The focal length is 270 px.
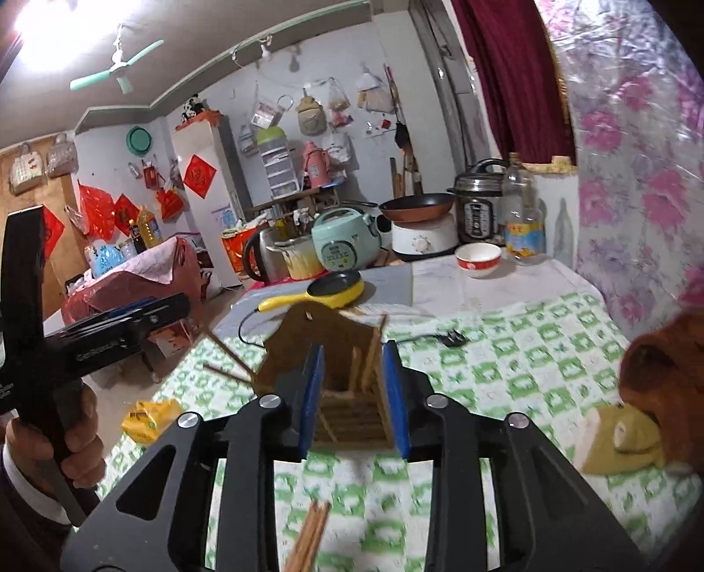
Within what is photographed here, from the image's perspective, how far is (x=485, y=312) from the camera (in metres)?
0.483

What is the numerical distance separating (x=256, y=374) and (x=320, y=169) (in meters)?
1.931

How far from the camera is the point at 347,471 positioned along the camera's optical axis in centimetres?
27.6

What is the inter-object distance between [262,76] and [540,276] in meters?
2.704

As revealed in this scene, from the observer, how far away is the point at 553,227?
0.681m

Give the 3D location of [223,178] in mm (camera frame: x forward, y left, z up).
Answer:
(2085, 1150, 919)

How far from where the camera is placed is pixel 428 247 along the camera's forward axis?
2.609 feet

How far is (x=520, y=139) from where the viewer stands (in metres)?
0.695

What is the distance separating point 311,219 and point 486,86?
1575mm

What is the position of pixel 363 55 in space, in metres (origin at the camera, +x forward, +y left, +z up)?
(1.719, -0.089, 1.945)

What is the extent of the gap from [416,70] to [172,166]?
8.522ft

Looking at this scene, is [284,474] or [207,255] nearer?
[284,474]

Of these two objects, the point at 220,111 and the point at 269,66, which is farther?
the point at 220,111

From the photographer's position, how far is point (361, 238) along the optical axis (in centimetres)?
85.0

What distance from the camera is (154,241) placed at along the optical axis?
148.9 cm

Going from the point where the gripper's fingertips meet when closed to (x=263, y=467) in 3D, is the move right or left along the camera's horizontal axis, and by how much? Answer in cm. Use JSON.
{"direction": "left", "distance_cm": 2.4}

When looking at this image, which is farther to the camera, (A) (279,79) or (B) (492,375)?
(A) (279,79)

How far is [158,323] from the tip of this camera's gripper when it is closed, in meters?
0.130

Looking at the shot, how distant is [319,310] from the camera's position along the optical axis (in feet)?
0.953

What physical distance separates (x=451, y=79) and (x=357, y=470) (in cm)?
218.5

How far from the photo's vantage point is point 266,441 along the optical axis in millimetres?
66

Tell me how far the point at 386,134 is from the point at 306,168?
75.4 cm

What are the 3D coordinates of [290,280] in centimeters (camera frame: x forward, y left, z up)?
(104.8, 24.5, 0.7)

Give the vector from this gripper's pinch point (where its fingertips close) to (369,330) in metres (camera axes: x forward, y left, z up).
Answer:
(0.159, -0.017, -0.015)

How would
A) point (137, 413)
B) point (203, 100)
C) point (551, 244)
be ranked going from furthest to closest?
point (203, 100)
point (551, 244)
point (137, 413)

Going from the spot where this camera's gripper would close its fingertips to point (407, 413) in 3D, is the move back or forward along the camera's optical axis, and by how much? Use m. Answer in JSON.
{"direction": "back", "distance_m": 0.055}

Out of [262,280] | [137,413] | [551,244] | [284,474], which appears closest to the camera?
[284,474]
